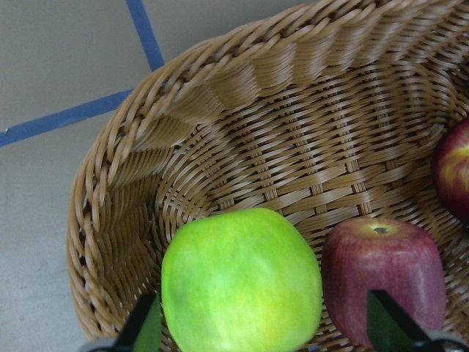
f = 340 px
Q: Measure the gap from the fingertips to the red apple at x=370, y=253. In mm, please. Reply in plain English.
A: Close to 80 mm.
